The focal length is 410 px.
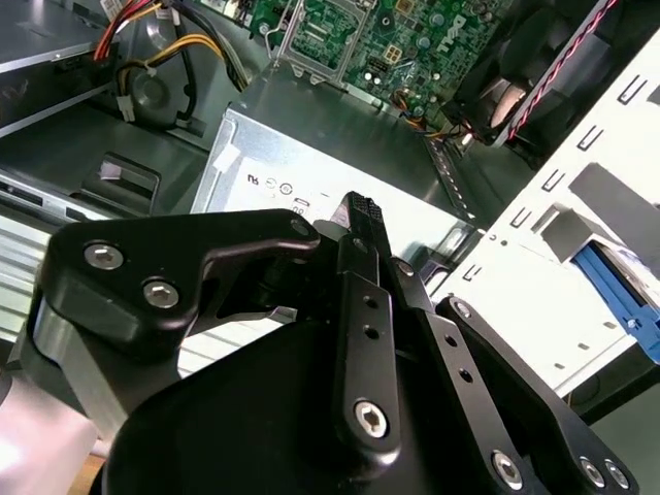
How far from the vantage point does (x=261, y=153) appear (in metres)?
0.199

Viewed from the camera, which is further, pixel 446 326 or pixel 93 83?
pixel 93 83

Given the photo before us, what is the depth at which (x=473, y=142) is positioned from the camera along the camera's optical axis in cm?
29.4

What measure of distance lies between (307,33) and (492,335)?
0.257 m

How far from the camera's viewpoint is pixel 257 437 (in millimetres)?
62

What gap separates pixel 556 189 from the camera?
18.5 centimetres

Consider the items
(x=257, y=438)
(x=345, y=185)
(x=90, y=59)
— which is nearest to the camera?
(x=257, y=438)

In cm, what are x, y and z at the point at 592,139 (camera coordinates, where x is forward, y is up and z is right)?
(17.2, 4.5, 11.2)

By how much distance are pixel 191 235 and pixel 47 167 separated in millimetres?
209

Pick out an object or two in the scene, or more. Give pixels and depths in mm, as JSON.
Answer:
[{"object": "disk", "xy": [613, 295], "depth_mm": 312}, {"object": "pale fixture", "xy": [516, 309], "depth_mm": 454}]

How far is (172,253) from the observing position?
83mm

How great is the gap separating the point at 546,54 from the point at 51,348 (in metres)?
0.223

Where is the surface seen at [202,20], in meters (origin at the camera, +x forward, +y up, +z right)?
(0.286, 0.160, -0.089)

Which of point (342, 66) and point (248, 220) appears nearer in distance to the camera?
point (248, 220)

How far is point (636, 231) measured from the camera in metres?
0.285

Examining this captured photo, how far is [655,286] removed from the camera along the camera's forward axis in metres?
0.330

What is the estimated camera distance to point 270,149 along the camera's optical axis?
0.198 m

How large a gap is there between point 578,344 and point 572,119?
0.397 m
